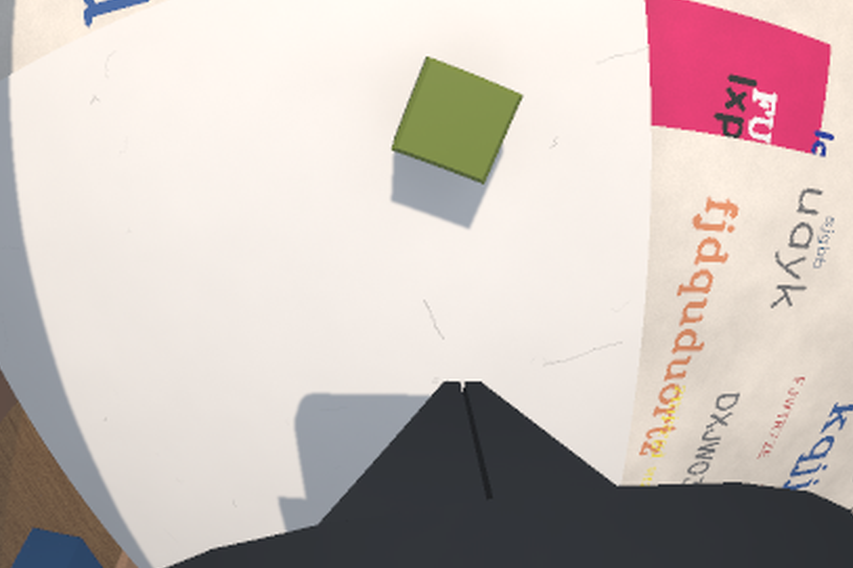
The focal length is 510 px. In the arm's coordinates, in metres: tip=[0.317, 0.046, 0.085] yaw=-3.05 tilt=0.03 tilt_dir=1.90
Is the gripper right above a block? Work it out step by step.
Block: at (455, 120)
Spot straight below the gripper: (443, 259)
Error right in the picture: about -0.001 m
Error up in the picture: about 0.046 m
Picture right, in the arm's axes = (cos(yaw), sin(yaw)) = (cos(-3.05), sin(-3.05)) = (-0.996, -0.091)
Picture up, in the arm's axes = (-sin(yaw), cos(yaw)) = (0.091, -0.996)
Move = error right * picture right + error up * picture up = -0.001 * (-0.996, -0.091) + 0.046 * (0.091, -0.996) = (0.005, -0.046) m
New position = tip + move = (0.317, 0.046) + (0.005, -0.046) = (0.322, 0.000) m
Length of the move = sqrt(0.005^2 + (-0.046)^2) = 0.046 m
Lined up (within 0.02 m)? 0.046 >= 0.02, so no
